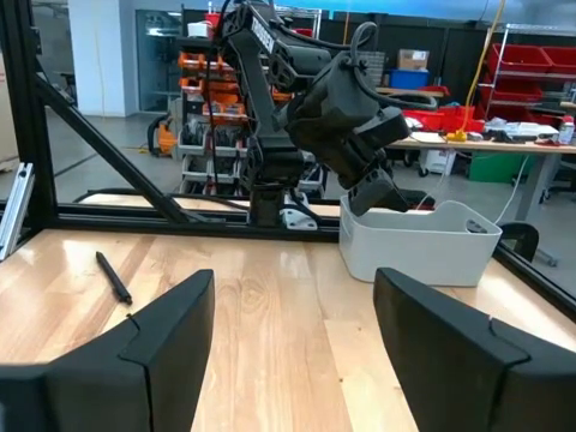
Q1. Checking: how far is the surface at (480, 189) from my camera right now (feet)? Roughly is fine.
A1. 13 feet, roughly.

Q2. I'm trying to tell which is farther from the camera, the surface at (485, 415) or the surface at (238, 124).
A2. The surface at (238, 124), it's more distant.

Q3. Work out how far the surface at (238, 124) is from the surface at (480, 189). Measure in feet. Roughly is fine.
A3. Around 9 feet, point to point.

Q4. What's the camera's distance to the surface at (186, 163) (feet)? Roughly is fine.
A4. That's 8 feet.

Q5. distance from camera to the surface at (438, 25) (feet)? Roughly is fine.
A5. About 14 feet.

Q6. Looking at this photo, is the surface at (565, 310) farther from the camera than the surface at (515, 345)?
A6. yes

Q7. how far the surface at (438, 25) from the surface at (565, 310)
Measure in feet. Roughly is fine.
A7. That's roughly 15 feet.

